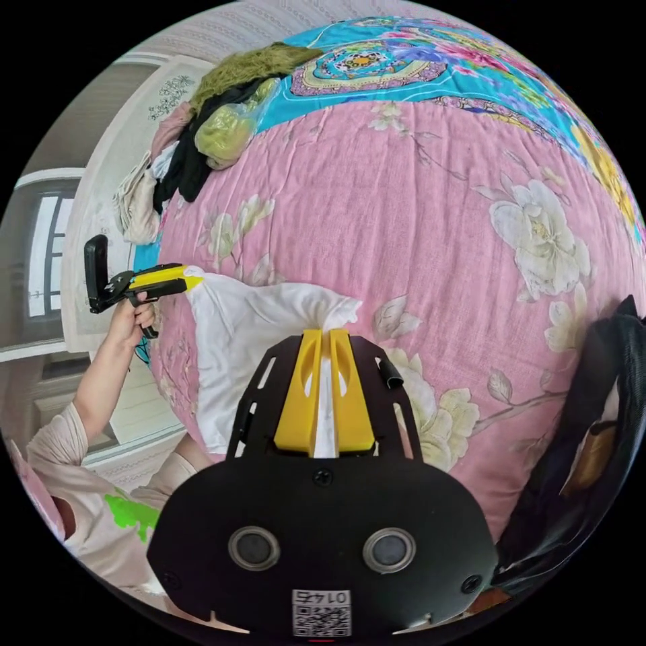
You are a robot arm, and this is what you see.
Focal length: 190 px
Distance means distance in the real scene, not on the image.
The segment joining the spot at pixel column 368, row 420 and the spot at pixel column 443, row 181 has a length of 21 centimetres.
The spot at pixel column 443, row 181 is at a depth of 13 centimetres.
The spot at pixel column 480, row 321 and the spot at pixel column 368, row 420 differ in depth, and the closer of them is the spot at pixel column 368, row 420.
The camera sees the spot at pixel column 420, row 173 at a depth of 14 centimetres.
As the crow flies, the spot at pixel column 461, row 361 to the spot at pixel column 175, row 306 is 59 centimetres.
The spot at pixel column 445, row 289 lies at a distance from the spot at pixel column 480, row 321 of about 4 centimetres.
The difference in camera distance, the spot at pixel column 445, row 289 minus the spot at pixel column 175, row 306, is -26 centimetres.
